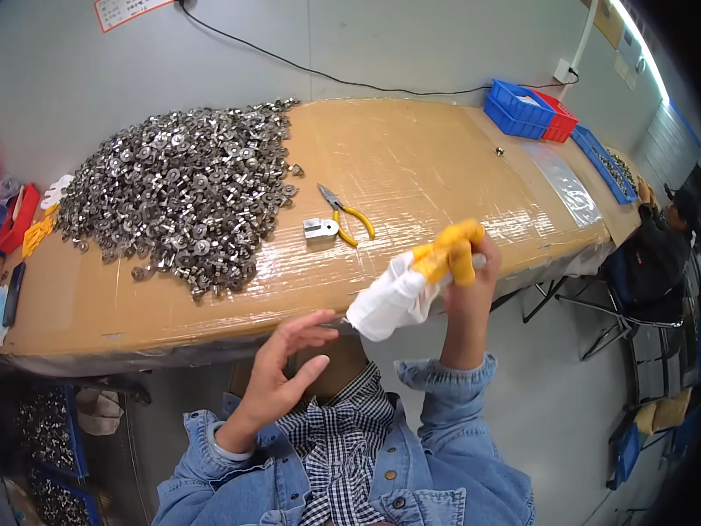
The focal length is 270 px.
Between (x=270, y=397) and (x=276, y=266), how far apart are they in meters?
0.17

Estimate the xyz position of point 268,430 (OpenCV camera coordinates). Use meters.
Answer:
(-0.125, 0.276, 0.367)

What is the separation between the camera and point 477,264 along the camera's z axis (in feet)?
0.77

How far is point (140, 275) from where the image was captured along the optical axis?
308 mm

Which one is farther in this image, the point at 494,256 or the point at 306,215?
the point at 306,215

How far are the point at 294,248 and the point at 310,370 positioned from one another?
6.83 inches

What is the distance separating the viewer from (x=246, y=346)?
333 millimetres

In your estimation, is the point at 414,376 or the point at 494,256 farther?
the point at 414,376

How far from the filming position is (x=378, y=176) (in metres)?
0.45

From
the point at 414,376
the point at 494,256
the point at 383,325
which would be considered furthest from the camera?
the point at 414,376

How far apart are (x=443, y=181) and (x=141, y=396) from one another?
3.947ft

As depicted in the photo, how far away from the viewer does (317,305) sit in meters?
0.34

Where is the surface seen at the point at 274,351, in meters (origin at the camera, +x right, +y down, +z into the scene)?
(-0.075, 0.089, 0.253)

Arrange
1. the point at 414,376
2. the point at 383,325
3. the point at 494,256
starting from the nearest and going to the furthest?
the point at 494,256 < the point at 383,325 < the point at 414,376

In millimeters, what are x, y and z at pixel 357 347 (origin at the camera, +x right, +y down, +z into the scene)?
(18, 175, 547)

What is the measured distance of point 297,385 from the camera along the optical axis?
25.6cm

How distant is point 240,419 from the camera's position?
0.25 metres

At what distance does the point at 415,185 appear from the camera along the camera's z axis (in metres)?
0.45

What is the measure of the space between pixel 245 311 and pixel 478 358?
11.99 inches

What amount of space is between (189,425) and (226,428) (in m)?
0.09

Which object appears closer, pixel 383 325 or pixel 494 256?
pixel 494 256

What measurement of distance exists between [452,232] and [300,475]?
1.017 feet

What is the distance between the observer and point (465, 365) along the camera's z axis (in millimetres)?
295
